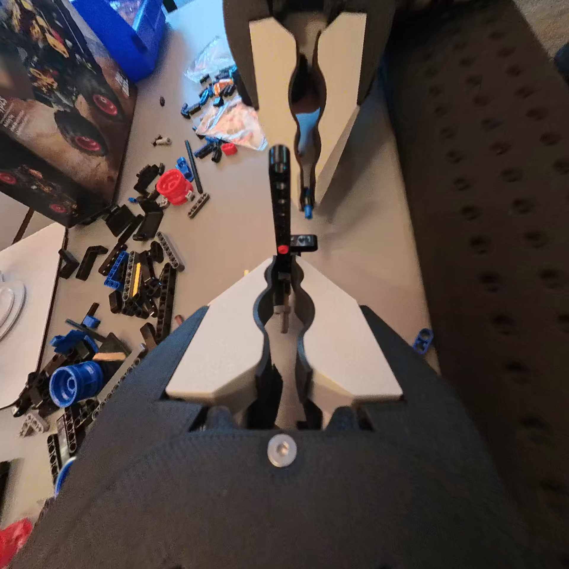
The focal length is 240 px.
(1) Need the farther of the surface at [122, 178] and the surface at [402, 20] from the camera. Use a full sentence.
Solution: Between the surface at [402, 20] and the surface at [122, 178], the one that lies farther from the camera is the surface at [122, 178].
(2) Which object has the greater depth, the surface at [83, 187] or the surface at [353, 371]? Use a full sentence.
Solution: Of the surface at [83, 187] and the surface at [353, 371], the more distant from the viewpoint is the surface at [83, 187].
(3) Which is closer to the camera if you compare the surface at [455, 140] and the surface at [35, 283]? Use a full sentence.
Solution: Depth-wise, of the surface at [455, 140] and the surface at [35, 283], the nearer is the surface at [455, 140].
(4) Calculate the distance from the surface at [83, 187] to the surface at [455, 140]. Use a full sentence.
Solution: Measured in 3D, the distance from the surface at [83, 187] to the surface at [455, 140] is 348 mm.
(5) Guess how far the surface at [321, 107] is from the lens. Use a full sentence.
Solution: The surface at [321, 107] is at a depth of 149 mm.
